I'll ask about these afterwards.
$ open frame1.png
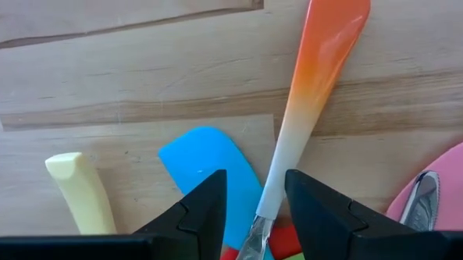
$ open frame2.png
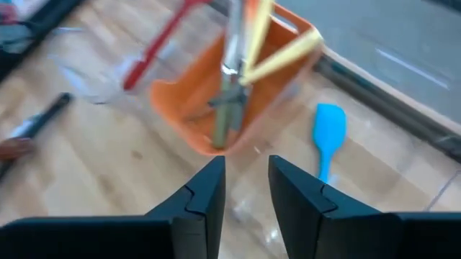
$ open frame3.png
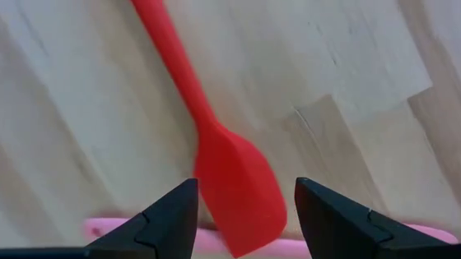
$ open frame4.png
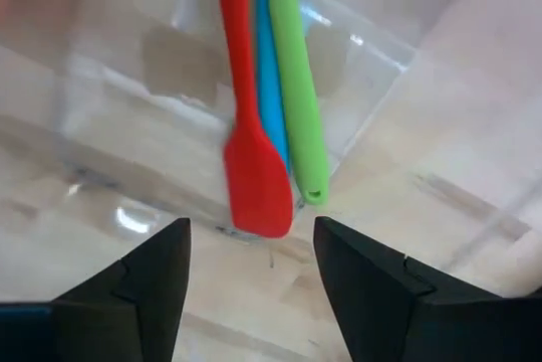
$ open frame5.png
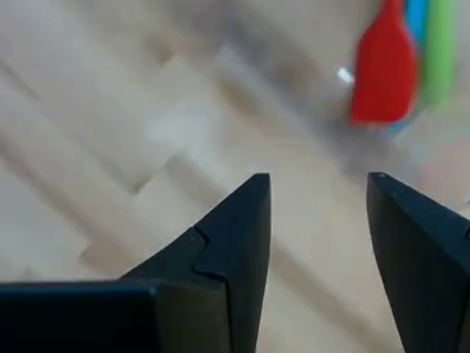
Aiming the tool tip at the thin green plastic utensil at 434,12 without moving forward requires 8.0cm right and 3.1cm up.
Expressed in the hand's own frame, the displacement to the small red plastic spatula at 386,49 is 5.1cm right, 0.8cm up and 16.7cm forward.
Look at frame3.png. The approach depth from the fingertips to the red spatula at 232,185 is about 3.1cm.
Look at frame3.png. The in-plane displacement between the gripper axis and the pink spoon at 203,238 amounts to 2.4cm left and 4.7cm down.
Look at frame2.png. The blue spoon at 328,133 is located 23.0cm from the end effector's fingertips.
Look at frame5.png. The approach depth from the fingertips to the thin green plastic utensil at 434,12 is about 17.2cm.
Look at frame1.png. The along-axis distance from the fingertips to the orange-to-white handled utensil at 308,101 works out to 0.9cm.
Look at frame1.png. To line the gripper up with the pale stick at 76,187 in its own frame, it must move 1.6cm down.
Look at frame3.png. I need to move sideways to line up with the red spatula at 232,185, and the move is 0.8cm left.
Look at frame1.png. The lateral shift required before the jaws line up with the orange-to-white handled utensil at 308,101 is 1.8cm right.
